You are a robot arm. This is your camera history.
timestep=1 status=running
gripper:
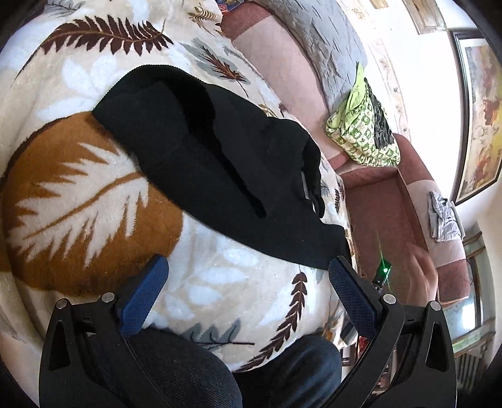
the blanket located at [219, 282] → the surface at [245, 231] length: 0.054 metres
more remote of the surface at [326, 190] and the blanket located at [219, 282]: the surface at [326, 190]
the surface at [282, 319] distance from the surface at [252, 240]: 0.107 metres
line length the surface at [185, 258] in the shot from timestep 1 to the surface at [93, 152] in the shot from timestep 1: 0.092 metres
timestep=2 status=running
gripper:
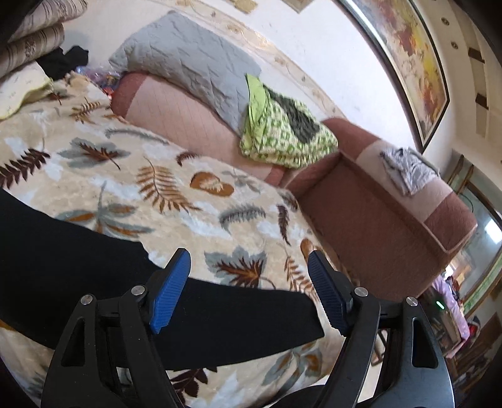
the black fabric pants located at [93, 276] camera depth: 0.149 metres
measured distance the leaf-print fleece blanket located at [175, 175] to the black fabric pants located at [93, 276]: 0.319 metres
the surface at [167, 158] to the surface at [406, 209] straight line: 0.768 metres
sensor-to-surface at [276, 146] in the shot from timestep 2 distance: 0.681 metres
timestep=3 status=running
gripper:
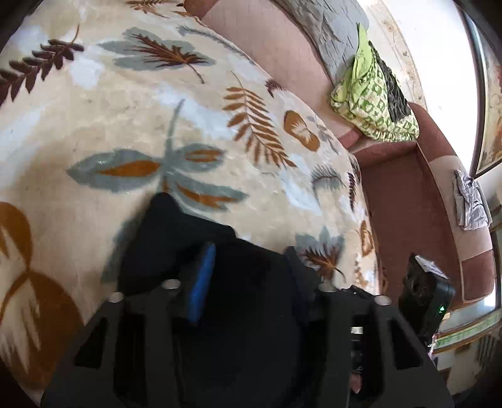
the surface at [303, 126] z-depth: 0.411 metres
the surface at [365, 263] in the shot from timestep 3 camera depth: 0.427 metres
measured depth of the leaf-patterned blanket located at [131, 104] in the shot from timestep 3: 0.122 metres
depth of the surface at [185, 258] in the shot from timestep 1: 0.124 metres
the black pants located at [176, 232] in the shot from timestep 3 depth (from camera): 0.121 metres
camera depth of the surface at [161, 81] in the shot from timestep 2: 0.520 metres
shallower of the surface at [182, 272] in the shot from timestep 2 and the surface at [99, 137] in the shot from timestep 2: the surface at [182, 272] in the shot from timestep 2
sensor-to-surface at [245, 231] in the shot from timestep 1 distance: 0.177 metres
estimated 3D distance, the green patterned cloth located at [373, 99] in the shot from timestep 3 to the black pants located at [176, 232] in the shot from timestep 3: 0.633 metres
